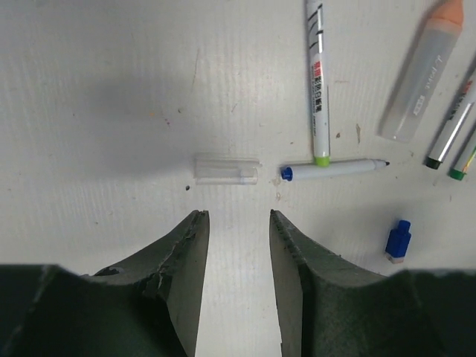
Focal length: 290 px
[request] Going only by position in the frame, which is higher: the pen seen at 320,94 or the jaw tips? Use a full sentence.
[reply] The pen seen at 320,94 is higher in the frame.
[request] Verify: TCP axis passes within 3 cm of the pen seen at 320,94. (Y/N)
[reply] N.
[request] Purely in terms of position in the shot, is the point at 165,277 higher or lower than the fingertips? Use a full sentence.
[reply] In the shot, the point at 165,277 appears lower than the fingertips.
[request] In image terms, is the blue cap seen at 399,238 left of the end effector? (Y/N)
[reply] N.
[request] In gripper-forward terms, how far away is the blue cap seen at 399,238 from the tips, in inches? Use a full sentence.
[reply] To be level with the blue cap seen at 399,238, the gripper must still advance 1.7 in.
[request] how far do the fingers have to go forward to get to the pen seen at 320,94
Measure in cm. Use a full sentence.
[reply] The forward offset of the pen seen at 320,94 from the gripper's fingertips along the gripper's pointing direction is 7.5 cm.
